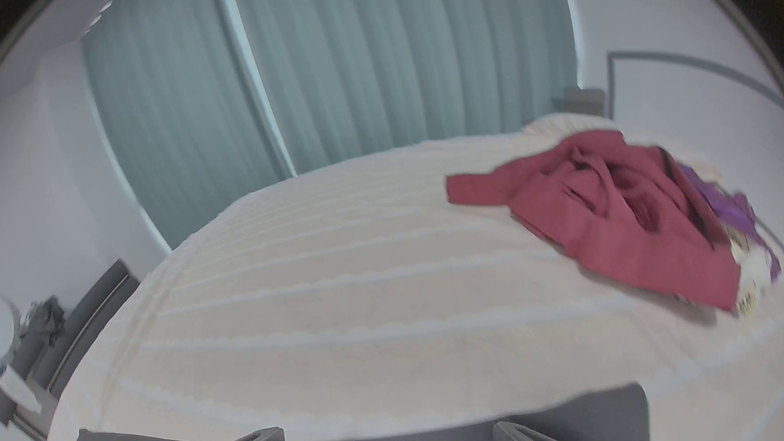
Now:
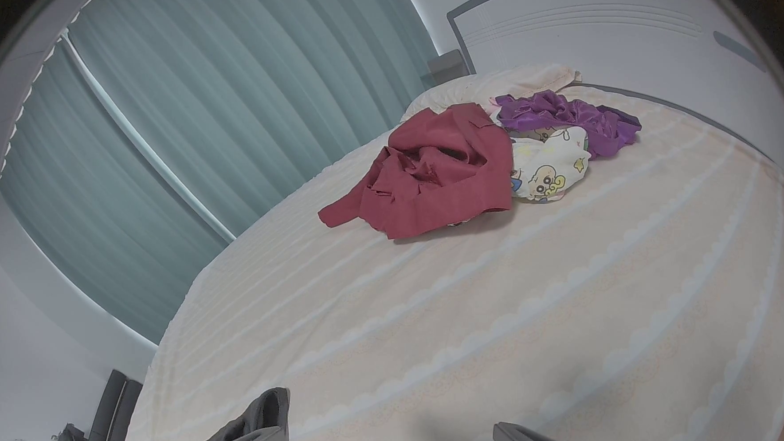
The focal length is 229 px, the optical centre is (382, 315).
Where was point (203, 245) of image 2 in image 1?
[258, 168]
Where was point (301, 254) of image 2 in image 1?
[399, 219]
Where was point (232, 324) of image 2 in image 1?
[264, 272]
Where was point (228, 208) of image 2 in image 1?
[301, 143]
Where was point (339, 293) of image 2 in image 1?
[486, 312]
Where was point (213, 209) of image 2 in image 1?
[285, 137]
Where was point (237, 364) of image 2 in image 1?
[252, 342]
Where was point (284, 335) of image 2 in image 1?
[359, 338]
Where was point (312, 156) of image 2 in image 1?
[411, 127]
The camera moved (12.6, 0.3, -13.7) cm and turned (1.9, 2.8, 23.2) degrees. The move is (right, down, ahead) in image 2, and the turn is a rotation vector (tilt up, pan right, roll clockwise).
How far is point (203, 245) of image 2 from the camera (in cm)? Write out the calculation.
Match in image 1: (258, 168)
Lens distortion: too large to triangulate
Estimated depth ≈ 135.9 cm
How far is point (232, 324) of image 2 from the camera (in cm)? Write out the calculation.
Match in image 1: (264, 272)
Lens distortion: too large to triangulate
Estimated depth ≈ 44.6 cm
